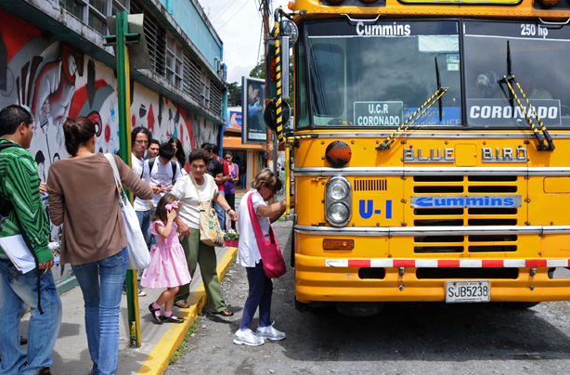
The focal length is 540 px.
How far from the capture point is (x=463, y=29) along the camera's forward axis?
4.55 meters

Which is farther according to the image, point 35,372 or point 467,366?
point 467,366

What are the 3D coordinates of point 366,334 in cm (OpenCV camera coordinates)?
(81, 147, 535)

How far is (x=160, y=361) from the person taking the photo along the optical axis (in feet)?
14.1

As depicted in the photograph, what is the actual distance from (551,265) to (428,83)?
71.7 inches

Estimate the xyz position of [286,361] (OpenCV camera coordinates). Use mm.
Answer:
(14, 1505, 4658)

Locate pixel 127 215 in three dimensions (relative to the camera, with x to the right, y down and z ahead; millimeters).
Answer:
(-1085, 195, 3748)

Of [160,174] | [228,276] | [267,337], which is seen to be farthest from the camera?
[228,276]

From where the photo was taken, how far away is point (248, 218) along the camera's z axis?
5.04 meters

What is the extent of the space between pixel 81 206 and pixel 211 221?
2.25 meters

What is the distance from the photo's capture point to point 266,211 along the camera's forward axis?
4.89 meters

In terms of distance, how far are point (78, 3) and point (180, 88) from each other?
6279mm

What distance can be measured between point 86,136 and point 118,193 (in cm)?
42

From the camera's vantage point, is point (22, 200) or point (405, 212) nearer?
point (22, 200)

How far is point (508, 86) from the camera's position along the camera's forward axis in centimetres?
451

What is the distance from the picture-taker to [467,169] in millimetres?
4339

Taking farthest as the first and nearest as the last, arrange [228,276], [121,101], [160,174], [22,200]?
1. [228,276]
2. [160,174]
3. [121,101]
4. [22,200]

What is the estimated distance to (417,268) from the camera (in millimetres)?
4399

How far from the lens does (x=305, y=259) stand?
443 centimetres

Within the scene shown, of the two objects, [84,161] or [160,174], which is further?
[160,174]

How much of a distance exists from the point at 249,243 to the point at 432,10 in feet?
8.65

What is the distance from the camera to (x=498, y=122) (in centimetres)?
446

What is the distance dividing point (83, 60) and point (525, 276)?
5827 mm
